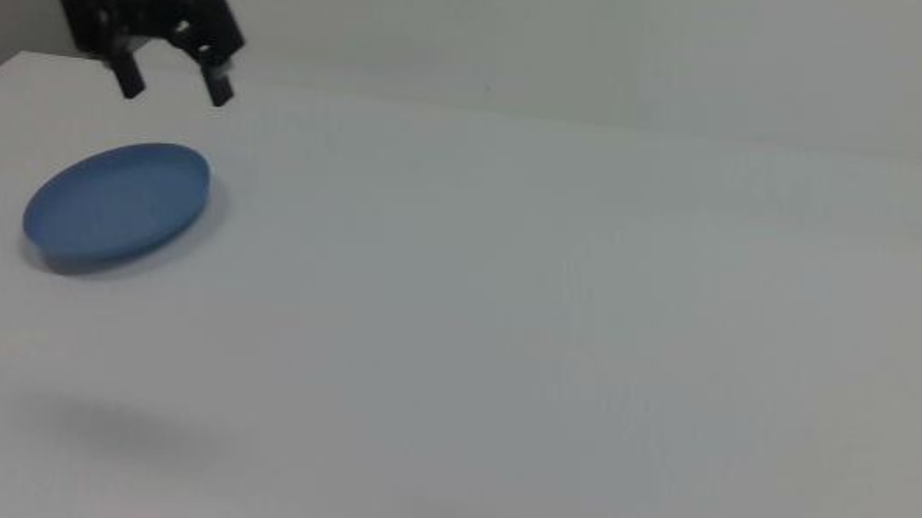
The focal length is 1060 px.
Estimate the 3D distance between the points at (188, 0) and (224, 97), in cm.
9.0
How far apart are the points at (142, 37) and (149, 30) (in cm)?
1.3
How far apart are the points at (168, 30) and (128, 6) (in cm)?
4.1
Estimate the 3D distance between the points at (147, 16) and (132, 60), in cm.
9.0
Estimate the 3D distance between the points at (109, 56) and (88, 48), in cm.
2.1
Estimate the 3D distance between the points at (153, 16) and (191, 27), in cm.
3.1
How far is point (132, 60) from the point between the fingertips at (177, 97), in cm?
5.2
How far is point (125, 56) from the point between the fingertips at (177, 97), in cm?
5.6
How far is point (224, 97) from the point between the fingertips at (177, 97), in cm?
5.7
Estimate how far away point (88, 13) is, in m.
0.87
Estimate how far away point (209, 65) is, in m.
0.84
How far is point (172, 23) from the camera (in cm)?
83.1
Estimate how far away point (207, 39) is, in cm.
81.9
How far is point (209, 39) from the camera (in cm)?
81.8
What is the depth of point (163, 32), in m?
0.83
